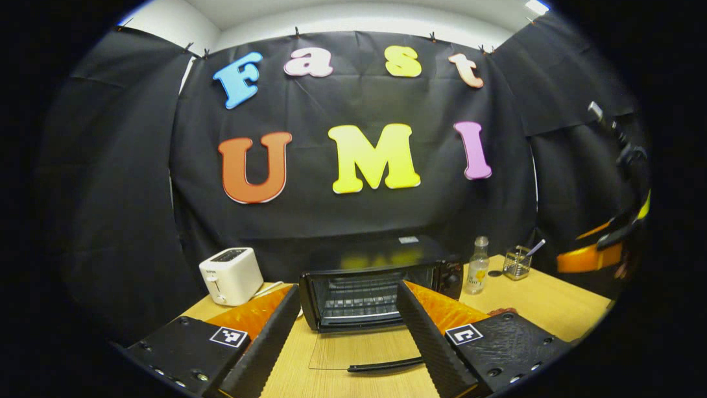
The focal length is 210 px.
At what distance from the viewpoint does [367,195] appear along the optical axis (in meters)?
0.761

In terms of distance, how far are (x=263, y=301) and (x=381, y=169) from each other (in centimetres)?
72.6

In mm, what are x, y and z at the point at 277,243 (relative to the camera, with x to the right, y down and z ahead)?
(-278, 188, 713)

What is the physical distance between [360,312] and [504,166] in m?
0.951

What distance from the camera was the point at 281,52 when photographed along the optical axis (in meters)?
0.734

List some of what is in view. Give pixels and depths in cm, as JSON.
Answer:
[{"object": "toaster", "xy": [230, 275], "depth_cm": 45.0}]

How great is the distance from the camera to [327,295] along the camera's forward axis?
1.574 ft

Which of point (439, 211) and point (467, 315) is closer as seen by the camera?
point (467, 315)

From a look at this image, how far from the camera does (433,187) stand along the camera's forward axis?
77.7 cm

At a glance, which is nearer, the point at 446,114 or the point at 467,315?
the point at 467,315

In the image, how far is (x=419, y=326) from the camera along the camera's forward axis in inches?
3.45

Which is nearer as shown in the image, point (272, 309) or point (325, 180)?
point (272, 309)

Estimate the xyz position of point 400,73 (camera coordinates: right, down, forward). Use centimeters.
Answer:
(22.3, -66.3, 78.1)

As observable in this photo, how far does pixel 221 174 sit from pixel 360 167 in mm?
558

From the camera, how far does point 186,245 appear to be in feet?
2.087

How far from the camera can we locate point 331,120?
77.4 cm

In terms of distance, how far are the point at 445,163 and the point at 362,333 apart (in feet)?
2.425

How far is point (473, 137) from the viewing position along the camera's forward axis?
31.25 inches
